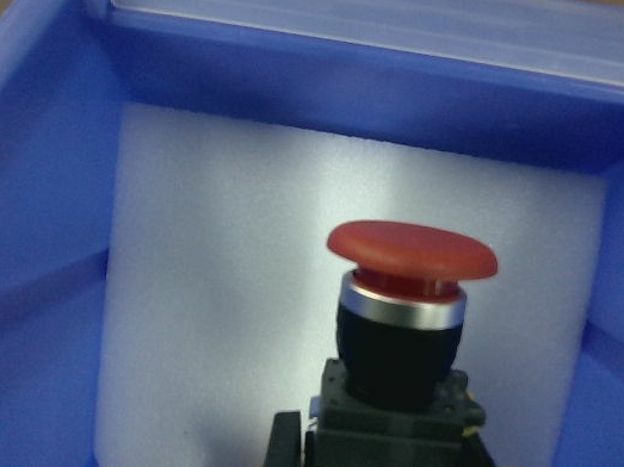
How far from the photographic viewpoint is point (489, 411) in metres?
0.205

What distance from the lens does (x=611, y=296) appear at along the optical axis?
0.599ft

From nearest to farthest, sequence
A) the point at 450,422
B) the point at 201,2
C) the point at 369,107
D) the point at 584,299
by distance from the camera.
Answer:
1. the point at 450,422
2. the point at 201,2
3. the point at 369,107
4. the point at 584,299

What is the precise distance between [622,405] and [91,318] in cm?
17.8

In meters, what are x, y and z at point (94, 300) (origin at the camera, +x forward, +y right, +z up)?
(0.196, -0.076, -0.024)

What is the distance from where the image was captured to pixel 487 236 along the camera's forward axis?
0.196 m

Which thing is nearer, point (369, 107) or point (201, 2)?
point (201, 2)

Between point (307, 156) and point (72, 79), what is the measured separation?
0.078 m

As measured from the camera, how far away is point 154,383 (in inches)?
8.25

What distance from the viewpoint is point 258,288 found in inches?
8.00

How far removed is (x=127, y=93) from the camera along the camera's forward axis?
190mm

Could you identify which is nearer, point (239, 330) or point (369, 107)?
point (369, 107)

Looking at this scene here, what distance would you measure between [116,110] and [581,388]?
19.0 centimetres

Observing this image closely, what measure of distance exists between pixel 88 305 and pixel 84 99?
0.070m

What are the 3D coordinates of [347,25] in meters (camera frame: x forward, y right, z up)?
(0.155, 0.010, 0.058)

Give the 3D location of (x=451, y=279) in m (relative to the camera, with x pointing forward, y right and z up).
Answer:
(0.125, 0.032, -0.011)

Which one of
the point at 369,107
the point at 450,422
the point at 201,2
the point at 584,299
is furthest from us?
the point at 584,299

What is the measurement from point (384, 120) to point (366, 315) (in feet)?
0.263

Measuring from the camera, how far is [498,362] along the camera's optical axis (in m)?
0.202

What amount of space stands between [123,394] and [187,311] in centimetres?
4.1

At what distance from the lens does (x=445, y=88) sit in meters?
0.161

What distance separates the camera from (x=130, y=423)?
212mm
